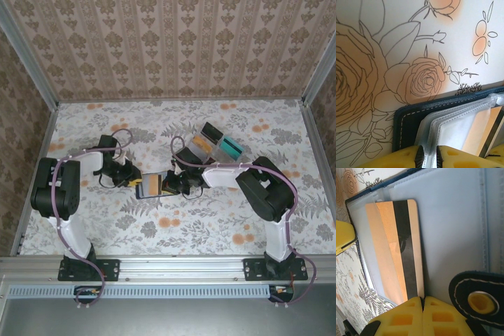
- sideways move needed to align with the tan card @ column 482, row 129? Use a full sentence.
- The left-right offset of the tan card @ column 482, row 129 with respect to the end effector is 4.3 centimeters right.
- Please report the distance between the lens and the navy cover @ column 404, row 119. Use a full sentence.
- The distance between the lens and the navy cover @ column 404, row 119 is 7.5 centimeters.
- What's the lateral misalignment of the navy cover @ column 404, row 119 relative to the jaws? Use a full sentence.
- Centering the tool tip on the navy cover @ column 404, row 119 calls for a sideways translation of 1.2 centimeters left.
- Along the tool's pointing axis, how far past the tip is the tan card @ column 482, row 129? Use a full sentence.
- The gripper's remaining advance to be level with the tan card @ column 482, row 129 is 3.0 centimeters.
